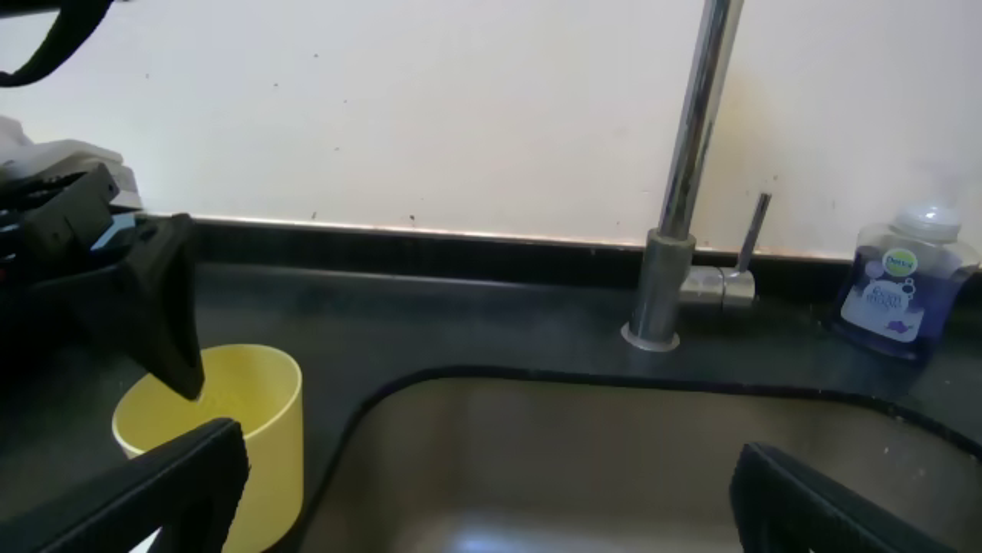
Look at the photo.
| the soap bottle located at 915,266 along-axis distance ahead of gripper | 287 mm |
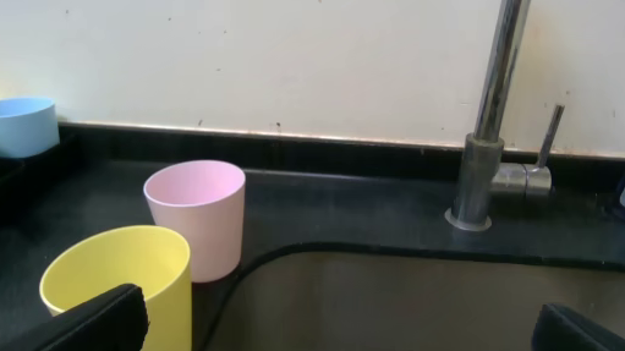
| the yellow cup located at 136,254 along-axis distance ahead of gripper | 135 mm |
